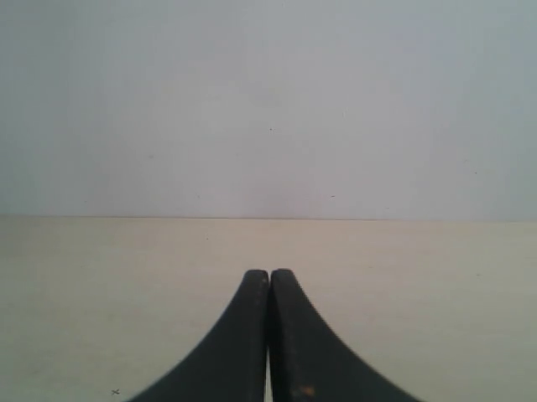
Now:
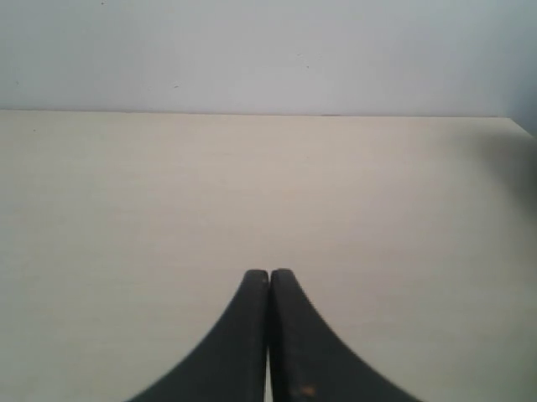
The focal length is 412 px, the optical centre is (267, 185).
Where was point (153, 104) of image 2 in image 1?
[313, 212]
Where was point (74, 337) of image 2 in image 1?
out of view
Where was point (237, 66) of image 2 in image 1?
[396, 175]
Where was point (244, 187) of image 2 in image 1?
[413, 312]
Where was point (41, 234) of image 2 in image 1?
hidden
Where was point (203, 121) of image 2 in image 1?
[361, 230]
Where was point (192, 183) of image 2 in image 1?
[356, 304]
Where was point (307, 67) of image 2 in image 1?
[475, 173]
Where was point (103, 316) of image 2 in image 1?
out of view
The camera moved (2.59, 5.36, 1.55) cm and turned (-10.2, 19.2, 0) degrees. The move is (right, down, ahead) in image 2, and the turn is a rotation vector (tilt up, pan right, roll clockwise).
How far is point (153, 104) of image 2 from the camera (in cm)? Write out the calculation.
Same point in image 1: (313, 212)
Lens distortion: small
With the camera's turn undone = (313, 212) rotated by (10.2, -19.2, 0) degrees = (173, 138)
Shift in y = 138 - 104 = 34 px
Pixels from centre = 138 - 185 = -47 px
Depth = (focal length * move down - pixels from centre * move ahead) / shift = (412 * 5.36 - (-47) * 1.55) / 34 = (2208.32 - (-72.85)) / 34 = 2281.17 / 34 = 67.1 cm
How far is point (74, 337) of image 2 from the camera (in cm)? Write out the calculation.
Same point in image 1: out of view, so can't triangulate
Depth: about 31.9 cm
